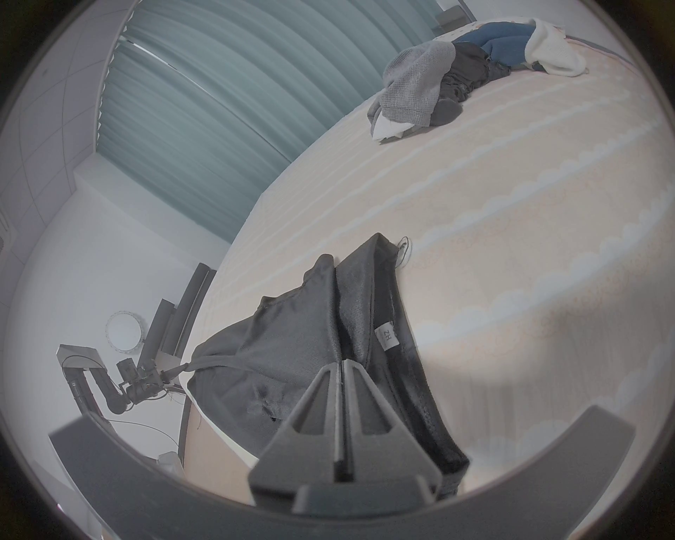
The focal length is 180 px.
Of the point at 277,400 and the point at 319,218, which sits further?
the point at 319,218

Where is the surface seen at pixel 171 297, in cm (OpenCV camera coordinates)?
(-190.9, 31.5, 164.4)

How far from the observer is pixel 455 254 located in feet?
0.408

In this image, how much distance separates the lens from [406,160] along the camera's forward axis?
0.224 m

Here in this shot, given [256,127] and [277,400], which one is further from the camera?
[256,127]

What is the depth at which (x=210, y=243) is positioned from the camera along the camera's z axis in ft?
6.757

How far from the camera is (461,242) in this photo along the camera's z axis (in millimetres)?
125

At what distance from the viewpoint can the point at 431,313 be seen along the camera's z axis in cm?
11.8

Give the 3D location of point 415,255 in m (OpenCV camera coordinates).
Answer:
(0.067, -0.013, 0.149)

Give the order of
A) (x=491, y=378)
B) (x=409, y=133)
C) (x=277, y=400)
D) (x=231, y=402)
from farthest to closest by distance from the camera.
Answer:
(x=409, y=133), (x=231, y=402), (x=277, y=400), (x=491, y=378)

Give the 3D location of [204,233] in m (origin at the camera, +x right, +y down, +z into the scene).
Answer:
(-1.714, -0.482, 2.016)

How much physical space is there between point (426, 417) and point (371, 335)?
6.1cm

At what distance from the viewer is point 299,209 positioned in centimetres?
42.8

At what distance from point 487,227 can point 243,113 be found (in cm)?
187.5

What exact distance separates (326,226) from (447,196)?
17.6 centimetres

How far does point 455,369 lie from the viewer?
0.088 m

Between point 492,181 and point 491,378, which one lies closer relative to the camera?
point 491,378

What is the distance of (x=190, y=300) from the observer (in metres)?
1.730

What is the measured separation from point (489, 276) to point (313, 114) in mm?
1646

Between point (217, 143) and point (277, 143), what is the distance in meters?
0.609

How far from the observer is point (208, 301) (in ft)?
2.498

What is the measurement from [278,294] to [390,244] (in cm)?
19.2

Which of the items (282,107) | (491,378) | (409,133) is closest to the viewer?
(491,378)
